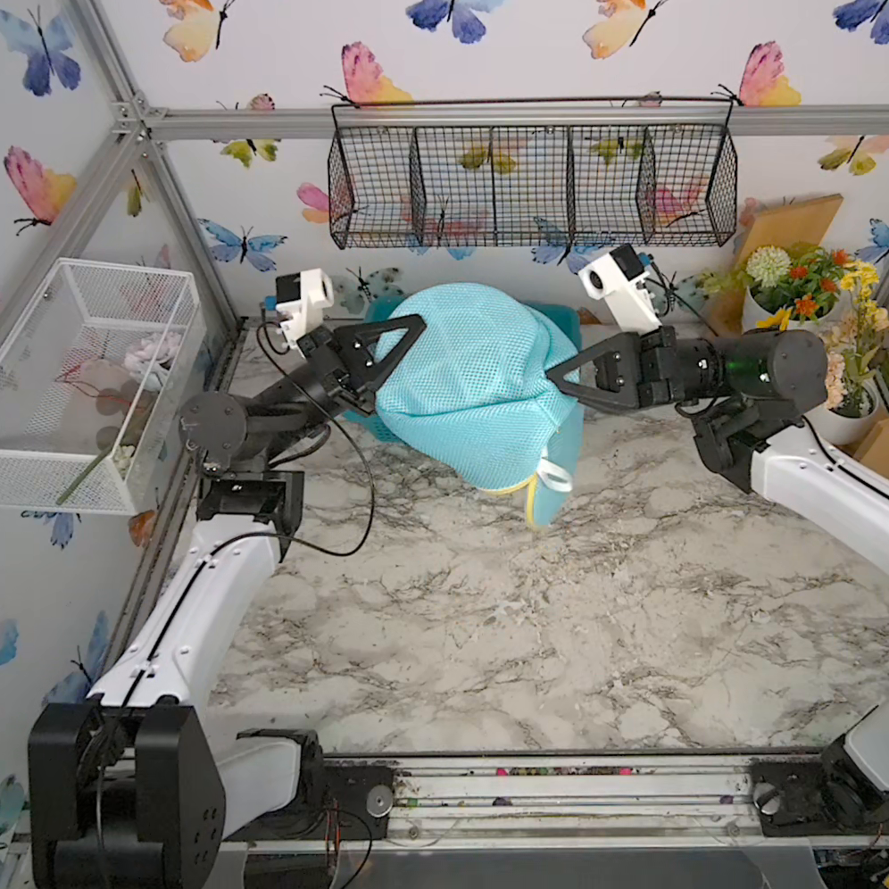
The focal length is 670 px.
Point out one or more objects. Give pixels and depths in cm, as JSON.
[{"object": "wooden zigzag shelf", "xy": [803, 224], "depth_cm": 99.9}]
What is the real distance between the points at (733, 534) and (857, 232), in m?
0.559
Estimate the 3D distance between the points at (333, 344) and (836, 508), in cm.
44.3
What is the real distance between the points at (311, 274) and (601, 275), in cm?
27.4
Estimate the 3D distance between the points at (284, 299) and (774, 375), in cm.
44.0
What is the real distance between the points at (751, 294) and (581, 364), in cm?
54.6
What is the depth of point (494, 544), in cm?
95.8
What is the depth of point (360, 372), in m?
0.601
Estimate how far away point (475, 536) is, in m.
0.971
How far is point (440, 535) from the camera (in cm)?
96.9
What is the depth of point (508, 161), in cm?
98.5
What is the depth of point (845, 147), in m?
1.019
